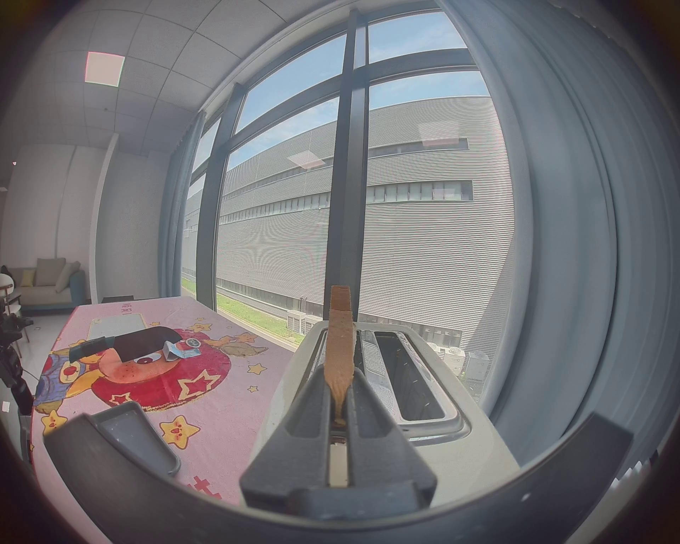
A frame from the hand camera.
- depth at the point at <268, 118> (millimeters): 1035
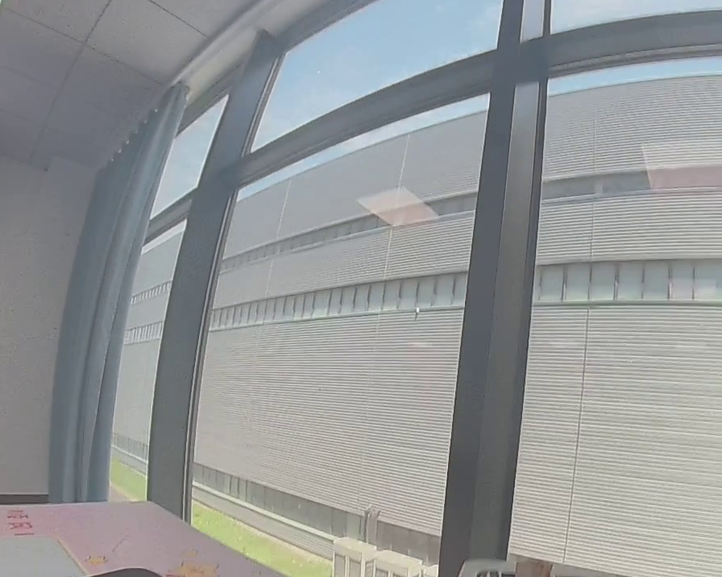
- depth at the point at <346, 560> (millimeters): 963
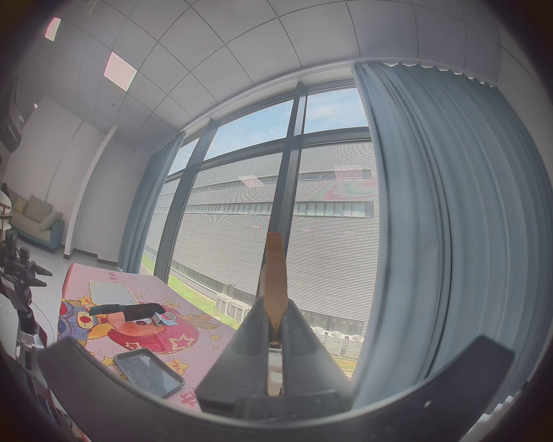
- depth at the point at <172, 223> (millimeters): 1593
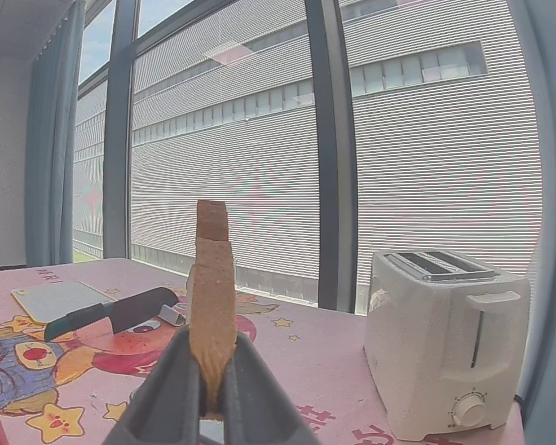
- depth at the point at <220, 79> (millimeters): 1242
